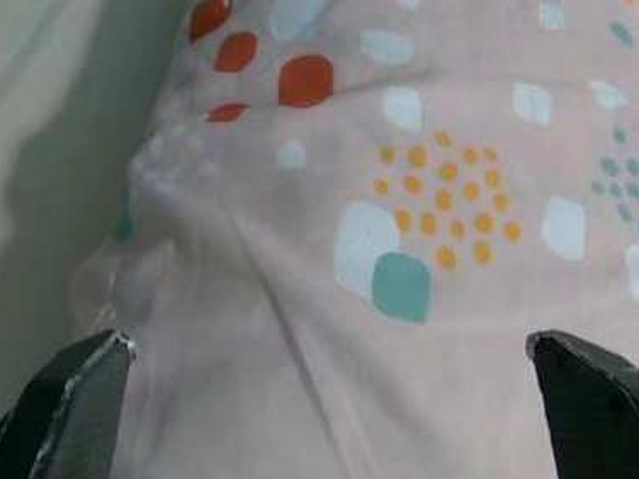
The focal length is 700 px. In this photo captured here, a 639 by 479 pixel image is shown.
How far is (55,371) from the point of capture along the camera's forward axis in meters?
0.09

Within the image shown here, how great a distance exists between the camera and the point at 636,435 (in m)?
0.09

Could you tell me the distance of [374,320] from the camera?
7.85 inches

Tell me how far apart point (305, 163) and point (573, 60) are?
12.6 cm

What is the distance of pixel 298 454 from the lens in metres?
0.19

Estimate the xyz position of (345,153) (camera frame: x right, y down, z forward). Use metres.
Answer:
(0.008, -0.027, 0.221)

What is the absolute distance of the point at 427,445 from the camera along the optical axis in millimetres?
192

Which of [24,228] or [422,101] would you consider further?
[24,228]

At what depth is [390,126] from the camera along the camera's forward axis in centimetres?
22.7

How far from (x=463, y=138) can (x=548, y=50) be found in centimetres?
6.7

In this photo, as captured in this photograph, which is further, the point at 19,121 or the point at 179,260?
the point at 19,121

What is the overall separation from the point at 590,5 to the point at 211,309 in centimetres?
20.7

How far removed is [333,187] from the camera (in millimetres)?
215

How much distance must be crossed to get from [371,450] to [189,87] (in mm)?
164

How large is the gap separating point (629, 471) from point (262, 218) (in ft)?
0.46

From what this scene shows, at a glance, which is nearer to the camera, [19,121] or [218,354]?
[218,354]

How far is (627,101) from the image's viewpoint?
27.8 cm

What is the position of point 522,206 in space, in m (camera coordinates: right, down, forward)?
(0.067, -0.011, 0.233)

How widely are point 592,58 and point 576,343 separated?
20.4 cm

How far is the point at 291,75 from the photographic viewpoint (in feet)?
0.82

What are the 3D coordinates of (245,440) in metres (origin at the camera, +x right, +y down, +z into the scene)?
(-0.020, 0.055, 0.186)
